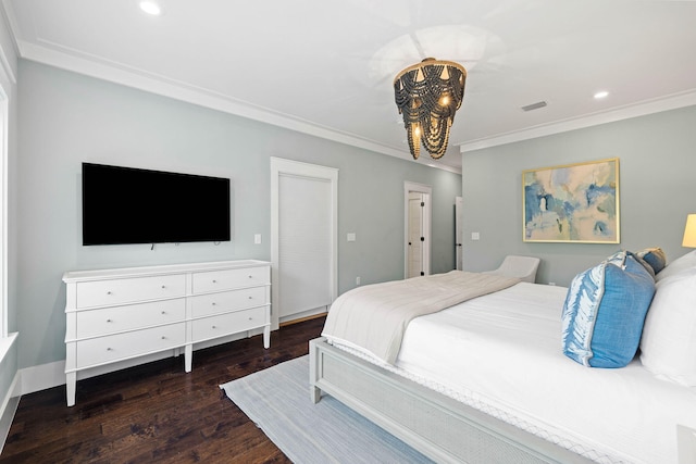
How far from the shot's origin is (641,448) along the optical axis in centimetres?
102

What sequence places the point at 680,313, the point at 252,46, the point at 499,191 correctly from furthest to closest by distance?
the point at 499,191 → the point at 252,46 → the point at 680,313

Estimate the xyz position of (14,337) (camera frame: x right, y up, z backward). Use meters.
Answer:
(-2.18, -0.69, -2.05)

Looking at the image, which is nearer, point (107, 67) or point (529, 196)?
point (107, 67)

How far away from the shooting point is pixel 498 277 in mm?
2998

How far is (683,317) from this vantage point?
1.08m

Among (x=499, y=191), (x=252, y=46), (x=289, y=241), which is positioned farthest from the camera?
(x=499, y=191)

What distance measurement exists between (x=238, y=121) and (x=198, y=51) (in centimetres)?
105

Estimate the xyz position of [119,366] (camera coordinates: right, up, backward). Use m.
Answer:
(-1.99, -1.17, -2.71)

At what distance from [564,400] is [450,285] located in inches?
57.7

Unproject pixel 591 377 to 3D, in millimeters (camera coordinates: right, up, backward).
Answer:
(896, -537, -1152)

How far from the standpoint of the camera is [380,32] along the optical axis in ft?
7.20

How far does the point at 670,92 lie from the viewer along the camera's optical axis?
3203 millimetres

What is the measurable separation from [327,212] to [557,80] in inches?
116

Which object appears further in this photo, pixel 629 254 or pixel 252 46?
pixel 252 46

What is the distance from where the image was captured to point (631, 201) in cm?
362

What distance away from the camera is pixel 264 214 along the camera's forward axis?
3.70 meters

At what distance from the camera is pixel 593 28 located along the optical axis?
2.19 metres

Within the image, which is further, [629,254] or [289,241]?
[289,241]

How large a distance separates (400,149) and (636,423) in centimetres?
479

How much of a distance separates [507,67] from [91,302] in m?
3.76

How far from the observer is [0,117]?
6.48 feet

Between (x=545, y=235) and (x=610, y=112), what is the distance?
1603mm
